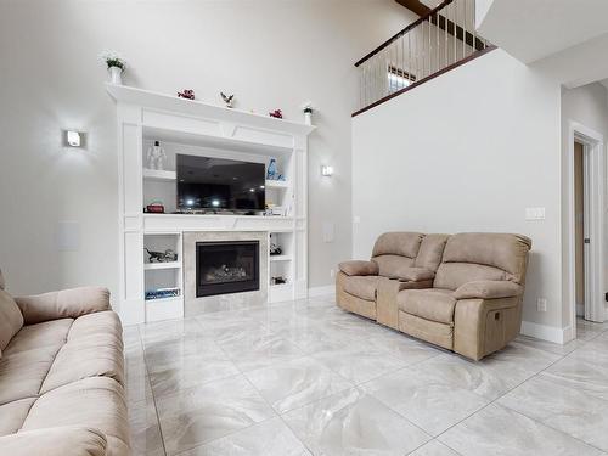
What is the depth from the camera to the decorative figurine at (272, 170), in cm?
439.3
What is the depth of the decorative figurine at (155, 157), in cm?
364.4
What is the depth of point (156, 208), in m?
3.506
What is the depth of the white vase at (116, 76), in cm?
320.1
